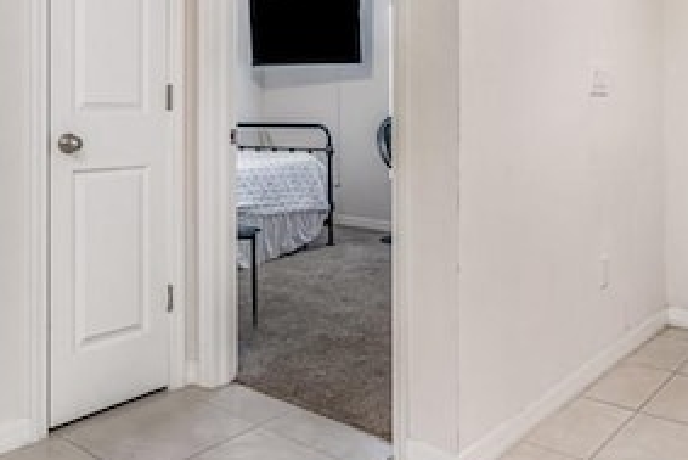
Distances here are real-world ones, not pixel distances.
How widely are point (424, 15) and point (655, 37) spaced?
1755mm

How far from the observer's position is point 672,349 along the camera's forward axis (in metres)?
3.17

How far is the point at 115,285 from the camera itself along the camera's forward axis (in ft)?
8.25

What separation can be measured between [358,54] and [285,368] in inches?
143

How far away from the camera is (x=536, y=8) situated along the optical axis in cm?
226

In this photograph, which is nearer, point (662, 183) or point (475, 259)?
point (475, 259)

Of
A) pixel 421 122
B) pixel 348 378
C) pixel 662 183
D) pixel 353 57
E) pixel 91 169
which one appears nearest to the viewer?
pixel 421 122

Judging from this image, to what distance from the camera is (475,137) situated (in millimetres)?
2014

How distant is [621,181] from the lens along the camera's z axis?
2.96 m

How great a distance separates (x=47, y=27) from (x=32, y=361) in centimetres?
102

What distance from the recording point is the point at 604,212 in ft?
9.26

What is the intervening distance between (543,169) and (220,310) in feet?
4.12

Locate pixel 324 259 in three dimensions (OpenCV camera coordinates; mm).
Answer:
(-129, 171, 4961)

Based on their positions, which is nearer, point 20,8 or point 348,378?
point 20,8

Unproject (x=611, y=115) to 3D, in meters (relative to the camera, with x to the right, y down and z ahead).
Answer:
(1.06, -0.46, 2.84)

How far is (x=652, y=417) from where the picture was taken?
99.0 inches

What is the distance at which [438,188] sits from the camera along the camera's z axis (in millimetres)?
2005

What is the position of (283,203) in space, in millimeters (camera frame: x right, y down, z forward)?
(-410, -201, 4955)

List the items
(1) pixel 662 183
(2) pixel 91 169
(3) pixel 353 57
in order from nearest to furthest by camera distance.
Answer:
(2) pixel 91 169
(1) pixel 662 183
(3) pixel 353 57

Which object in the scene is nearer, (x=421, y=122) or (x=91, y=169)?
(x=421, y=122)

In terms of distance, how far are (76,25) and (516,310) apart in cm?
165

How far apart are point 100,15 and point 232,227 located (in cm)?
89

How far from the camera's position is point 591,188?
2.71 m
